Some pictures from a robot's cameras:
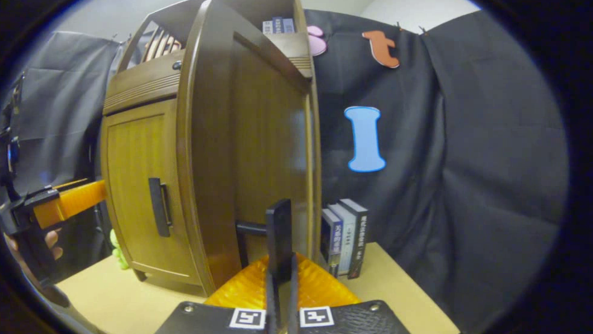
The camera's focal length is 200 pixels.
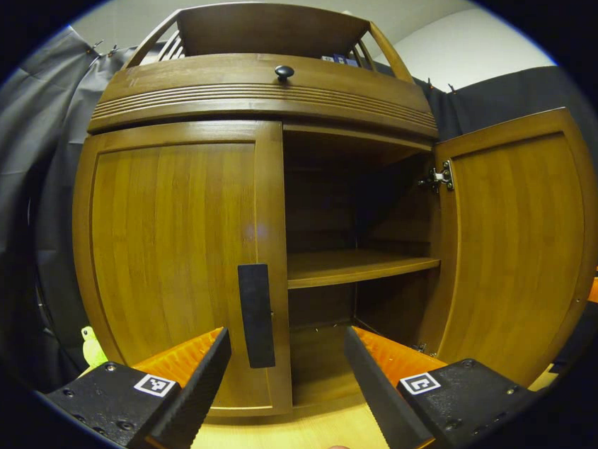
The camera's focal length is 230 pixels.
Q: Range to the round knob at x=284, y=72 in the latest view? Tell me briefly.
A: It's 22.5 centimetres away.
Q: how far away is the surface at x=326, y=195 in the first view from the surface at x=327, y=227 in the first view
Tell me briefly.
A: I get 25.9 centimetres.
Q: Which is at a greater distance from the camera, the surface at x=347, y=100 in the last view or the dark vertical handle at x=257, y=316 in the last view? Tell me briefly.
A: Probably the surface at x=347, y=100 in the last view.
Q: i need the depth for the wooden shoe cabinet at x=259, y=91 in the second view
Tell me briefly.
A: Around 22.9 centimetres.
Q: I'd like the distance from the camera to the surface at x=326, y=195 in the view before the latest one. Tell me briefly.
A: 82.0 centimetres.
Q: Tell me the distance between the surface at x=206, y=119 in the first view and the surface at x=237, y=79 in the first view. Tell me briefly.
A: About 6.3 centimetres apart.
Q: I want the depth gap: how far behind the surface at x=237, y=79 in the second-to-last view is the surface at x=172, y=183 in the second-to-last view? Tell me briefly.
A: 20.4 centimetres behind.
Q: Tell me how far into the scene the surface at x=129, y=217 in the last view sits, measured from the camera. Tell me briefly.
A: The depth is 18.8 centimetres.
